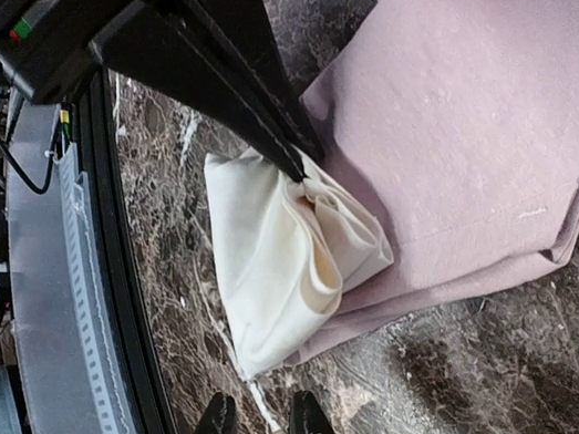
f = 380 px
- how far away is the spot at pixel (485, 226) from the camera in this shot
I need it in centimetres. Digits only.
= 9.2
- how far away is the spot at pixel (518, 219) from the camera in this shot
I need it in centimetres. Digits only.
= 8.5
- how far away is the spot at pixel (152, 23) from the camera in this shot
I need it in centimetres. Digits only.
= 8.1
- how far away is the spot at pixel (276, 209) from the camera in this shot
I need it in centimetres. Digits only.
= 12.3
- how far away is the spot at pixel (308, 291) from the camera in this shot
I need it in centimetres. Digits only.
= 9.3
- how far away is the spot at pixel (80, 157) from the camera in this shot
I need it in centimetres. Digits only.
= 31.8
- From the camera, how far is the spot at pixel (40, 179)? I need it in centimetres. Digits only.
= 41.8
